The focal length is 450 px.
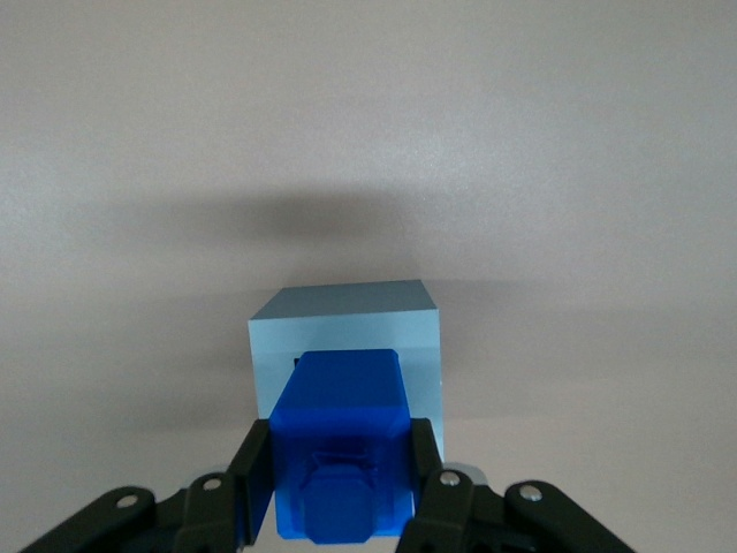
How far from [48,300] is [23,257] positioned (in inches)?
1.23

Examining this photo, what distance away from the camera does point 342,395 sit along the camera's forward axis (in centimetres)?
15.8

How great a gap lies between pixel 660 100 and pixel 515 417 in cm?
22.0

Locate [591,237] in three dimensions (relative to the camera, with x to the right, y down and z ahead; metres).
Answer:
(0.139, -0.025, 0.281)

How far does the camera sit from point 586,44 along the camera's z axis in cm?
26.6

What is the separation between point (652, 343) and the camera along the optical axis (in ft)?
0.953

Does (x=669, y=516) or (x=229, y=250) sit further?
(x=669, y=516)

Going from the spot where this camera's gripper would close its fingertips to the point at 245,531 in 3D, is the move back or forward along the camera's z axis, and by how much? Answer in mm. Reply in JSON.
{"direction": "back", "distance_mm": 41}

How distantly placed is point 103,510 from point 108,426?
0.242 meters

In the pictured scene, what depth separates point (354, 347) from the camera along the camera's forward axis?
0.694 feet

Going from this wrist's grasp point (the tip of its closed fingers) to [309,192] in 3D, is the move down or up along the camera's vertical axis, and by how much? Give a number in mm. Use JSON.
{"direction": "up", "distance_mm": 106}

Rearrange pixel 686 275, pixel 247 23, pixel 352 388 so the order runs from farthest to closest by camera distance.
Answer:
pixel 686 275 > pixel 247 23 > pixel 352 388

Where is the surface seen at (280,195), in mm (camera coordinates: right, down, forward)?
(-58, -51, 278)

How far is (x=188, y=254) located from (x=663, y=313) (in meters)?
0.311

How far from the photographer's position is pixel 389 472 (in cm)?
14.5

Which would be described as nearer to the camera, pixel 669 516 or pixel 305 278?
pixel 305 278

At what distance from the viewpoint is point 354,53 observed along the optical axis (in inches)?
10.49

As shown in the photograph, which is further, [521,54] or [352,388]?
[521,54]

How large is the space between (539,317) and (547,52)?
164 millimetres

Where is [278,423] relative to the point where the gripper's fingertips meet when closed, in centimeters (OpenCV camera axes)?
(-2.1, -0.6, -1.2)

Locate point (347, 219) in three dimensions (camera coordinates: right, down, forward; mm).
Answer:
(-17, -36, 280)

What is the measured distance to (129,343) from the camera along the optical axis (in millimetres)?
292

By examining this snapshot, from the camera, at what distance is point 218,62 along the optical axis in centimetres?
26.8

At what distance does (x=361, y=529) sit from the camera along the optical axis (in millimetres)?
134

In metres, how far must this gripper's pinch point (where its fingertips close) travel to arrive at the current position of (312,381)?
0.026

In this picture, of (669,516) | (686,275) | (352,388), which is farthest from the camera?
(669,516)

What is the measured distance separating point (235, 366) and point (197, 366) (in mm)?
25
